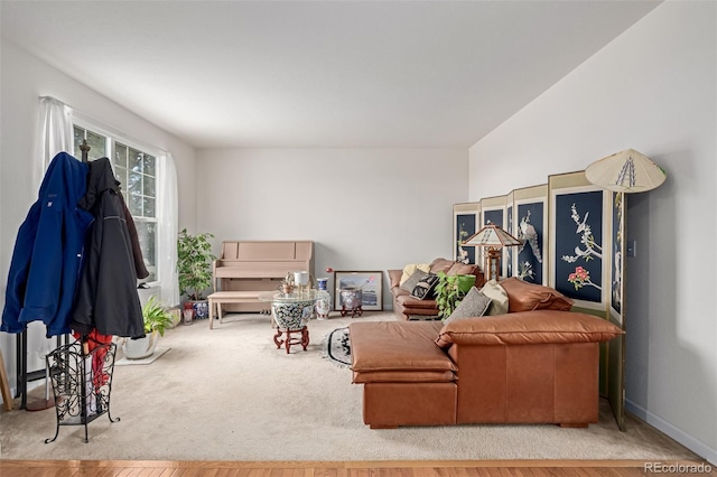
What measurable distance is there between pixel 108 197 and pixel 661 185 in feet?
11.5

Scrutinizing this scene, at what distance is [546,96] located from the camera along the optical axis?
12.4ft

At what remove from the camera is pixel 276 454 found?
6.98 ft

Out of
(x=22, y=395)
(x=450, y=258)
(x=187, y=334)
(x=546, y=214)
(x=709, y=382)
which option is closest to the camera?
(x=709, y=382)

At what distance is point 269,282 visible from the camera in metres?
5.79

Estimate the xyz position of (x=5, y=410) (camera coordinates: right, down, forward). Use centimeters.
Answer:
(-252, 123, 260)

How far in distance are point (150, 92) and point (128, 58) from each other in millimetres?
773

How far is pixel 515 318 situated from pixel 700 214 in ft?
3.91

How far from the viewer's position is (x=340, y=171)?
626cm

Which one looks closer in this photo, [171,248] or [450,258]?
[171,248]

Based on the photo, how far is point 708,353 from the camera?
81.3 inches

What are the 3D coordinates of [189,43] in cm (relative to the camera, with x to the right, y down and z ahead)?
(-127, -147, 274)

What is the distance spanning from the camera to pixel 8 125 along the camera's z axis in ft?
9.28

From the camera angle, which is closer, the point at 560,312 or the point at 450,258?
the point at 560,312

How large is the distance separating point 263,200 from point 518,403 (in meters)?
5.03

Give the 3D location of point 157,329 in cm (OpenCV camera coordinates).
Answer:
(-210, 96, 382)

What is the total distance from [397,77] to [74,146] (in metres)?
3.27

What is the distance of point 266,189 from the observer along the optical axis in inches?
247

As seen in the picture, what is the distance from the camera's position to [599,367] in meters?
2.70

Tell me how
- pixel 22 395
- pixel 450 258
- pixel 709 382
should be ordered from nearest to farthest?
pixel 709 382, pixel 22 395, pixel 450 258

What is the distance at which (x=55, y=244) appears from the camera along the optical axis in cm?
211

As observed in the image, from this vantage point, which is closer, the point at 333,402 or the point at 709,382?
the point at 709,382

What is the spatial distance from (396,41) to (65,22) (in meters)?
2.32
